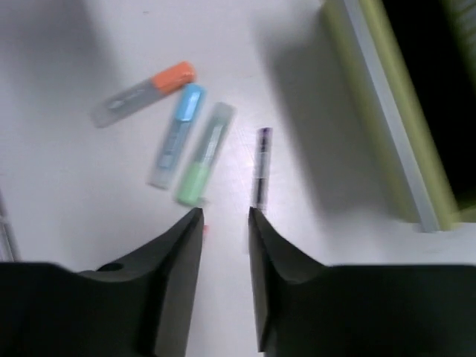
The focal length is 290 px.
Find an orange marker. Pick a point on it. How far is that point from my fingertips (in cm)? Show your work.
Where the fingertips would meet: pixel (225, 215), depth ≈ 14.9 cm
Orange marker: pixel (166, 82), depth ≈ 31.1 cm
Ahead = object depth − fingertip depth = 31.1 − 14.9 = 16.2 cm
Right of the fingertips ≈ -7.1 cm
Down from the fingertips ≈ -12.4 cm
Straight-line distance = √(ahead² + right² + down²) = √(16.2² + (-7.1)² + (-12.4)²) = 21.6 cm
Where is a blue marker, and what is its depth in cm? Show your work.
Position in the image: (194, 93)
Opposite edges: (158, 186), (196, 85)
Size in the image = √((196 − 158)² + (186 − 85)²) = 108 px
Actual size ≈ 11.8 cm
Distance = focal length × actual size ÷ size in the image = 290 × 11.8 ÷ 108 = 31.7 cm
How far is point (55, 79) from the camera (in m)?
0.312
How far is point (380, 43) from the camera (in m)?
0.206
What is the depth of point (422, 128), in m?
0.204
